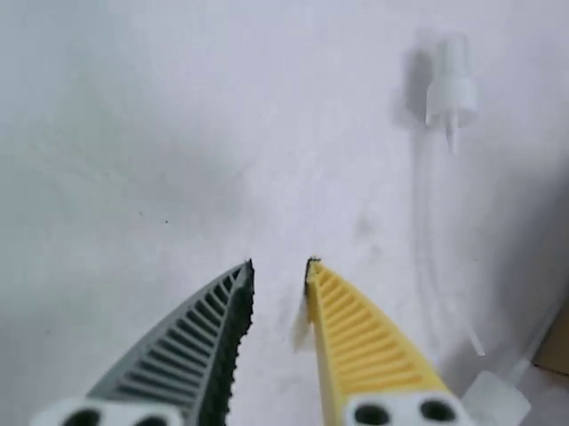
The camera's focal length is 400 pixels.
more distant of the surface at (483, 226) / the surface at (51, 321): The surface at (483, 226).
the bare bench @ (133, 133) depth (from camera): 0.19 m.
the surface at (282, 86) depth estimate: 0.21 m.
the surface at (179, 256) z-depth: 0.19 m.
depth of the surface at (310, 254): 0.20 m.
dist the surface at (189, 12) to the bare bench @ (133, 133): 0.07 m.
